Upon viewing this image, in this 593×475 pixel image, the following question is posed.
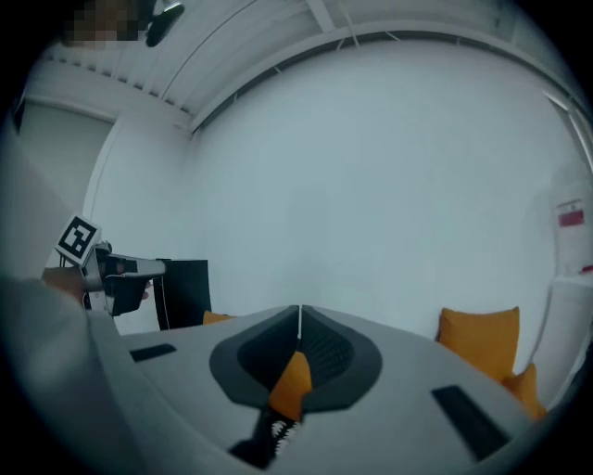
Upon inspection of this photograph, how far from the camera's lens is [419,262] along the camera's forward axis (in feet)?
1.312

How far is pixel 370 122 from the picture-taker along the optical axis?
1.616 ft

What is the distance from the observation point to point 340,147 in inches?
21.89

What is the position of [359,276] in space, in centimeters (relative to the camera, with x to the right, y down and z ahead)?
(23.3, 14.5, 49.7)

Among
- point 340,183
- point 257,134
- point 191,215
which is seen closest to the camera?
point 340,183

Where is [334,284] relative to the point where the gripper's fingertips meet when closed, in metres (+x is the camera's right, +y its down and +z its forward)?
(0.153, 0.134, 0.431)

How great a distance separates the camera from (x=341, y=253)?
1.752 ft

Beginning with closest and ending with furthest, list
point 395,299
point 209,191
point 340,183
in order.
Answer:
point 395,299 < point 340,183 < point 209,191

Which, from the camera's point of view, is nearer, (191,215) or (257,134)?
(257,134)

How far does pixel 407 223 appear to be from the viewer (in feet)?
1.405

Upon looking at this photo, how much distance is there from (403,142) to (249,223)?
84.8 centimetres

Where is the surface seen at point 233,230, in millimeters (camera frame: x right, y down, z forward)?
(-410, -46, 836)

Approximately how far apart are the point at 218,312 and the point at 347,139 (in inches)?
52.73

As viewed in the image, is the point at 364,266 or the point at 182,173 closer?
the point at 364,266

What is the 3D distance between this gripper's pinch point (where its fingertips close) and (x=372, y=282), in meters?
0.477

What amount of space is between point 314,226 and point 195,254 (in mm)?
1109

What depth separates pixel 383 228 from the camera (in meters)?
0.468

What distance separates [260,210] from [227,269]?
1.485ft

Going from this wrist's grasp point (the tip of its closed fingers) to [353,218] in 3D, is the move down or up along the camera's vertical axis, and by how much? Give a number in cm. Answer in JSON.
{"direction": "up", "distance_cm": 12.8}

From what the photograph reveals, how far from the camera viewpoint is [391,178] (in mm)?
458

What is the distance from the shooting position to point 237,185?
33.36 inches

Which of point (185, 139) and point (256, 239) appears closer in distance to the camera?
point (256, 239)

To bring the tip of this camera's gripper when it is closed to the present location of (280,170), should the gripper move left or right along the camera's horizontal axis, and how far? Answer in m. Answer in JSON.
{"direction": "left", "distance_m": 0.086}

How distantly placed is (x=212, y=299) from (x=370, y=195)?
1.205 metres

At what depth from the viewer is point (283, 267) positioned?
64.8 centimetres

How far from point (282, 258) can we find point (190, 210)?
1184mm

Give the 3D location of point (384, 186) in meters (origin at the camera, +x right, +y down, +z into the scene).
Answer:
(0.332, -0.199, 0.471)
